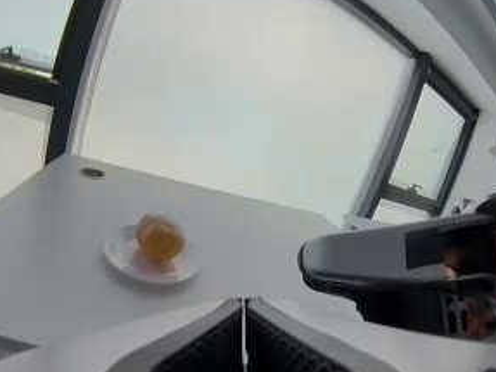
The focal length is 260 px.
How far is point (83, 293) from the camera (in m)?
0.257
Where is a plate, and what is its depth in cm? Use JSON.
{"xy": [123, 251], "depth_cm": 35.4}
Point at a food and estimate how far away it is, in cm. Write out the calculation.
Pixel: (161, 241)
Edges: (140, 220), (175, 254)
Size in pixels = √((175 − 140)² + (254 − 220)²) = 49 px
True size ≈ 7.0 cm
Distance from the camera = focal length × true size ÷ size in pixels = 260 × 7.0 ÷ 49 = 37.1 cm
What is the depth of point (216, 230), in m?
0.539
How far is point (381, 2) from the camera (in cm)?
105.0
